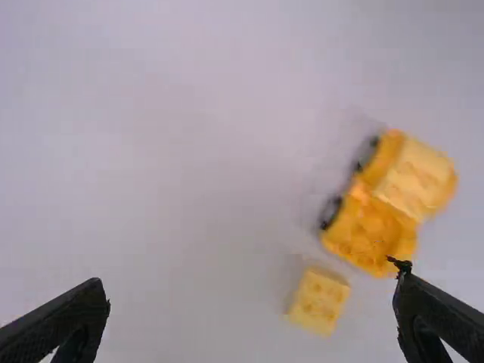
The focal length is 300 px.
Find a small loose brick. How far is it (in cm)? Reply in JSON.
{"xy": [320, 302], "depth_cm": 20.7}
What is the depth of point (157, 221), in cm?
23.6
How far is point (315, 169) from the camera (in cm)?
22.2
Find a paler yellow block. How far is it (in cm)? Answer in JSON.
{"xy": [416, 179], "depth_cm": 17.7}
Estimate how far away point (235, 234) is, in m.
0.231
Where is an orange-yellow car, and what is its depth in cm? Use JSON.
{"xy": [370, 230], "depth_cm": 19.8}
